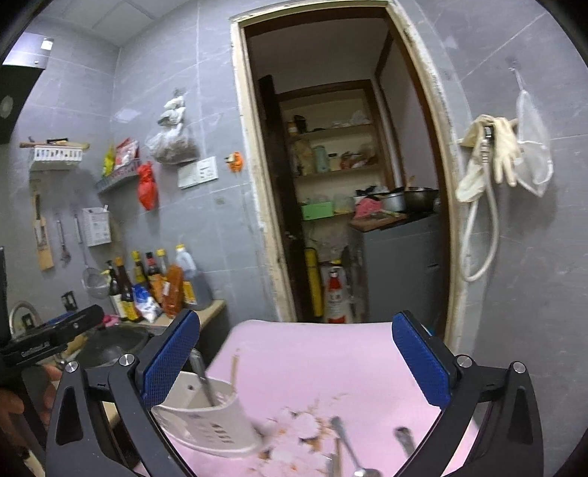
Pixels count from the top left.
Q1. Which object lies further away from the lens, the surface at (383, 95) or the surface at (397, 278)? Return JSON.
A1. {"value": "surface at (383, 95)"}

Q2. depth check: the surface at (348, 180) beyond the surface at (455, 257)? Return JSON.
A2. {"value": true}

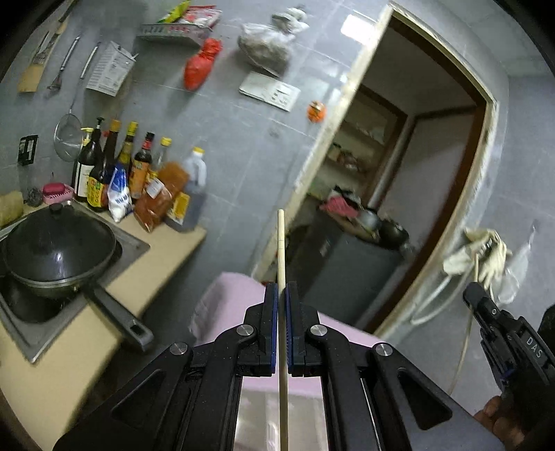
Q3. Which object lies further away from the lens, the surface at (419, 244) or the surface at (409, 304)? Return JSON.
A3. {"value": "surface at (419, 244)"}

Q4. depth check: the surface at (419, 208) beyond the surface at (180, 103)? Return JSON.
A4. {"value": true}

